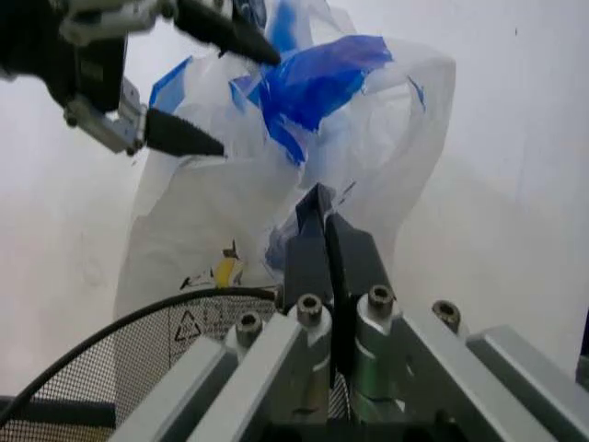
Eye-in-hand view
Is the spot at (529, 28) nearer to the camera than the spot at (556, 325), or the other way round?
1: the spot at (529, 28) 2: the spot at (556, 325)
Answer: 1
